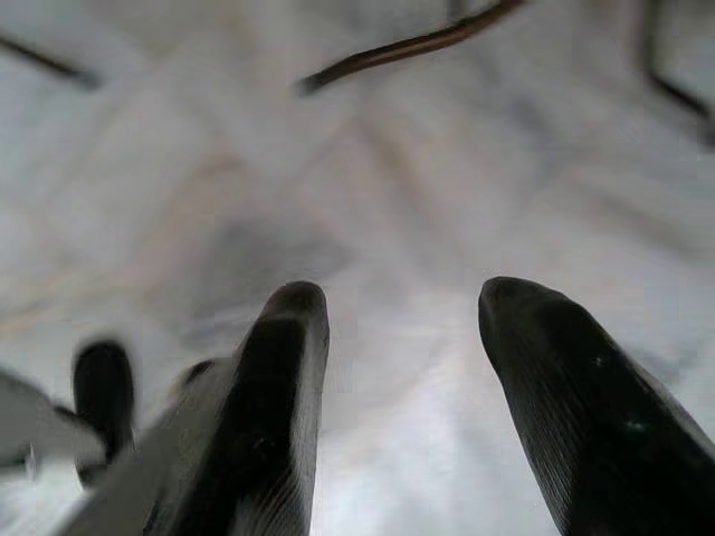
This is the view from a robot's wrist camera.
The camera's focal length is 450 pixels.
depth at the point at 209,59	743 mm.
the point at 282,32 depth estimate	745 mm.
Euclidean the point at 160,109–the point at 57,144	171 mm.
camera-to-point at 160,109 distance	731 mm.
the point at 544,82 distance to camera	748 mm.
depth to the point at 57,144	719 mm.
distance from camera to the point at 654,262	721 mm.
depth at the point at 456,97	734 mm.
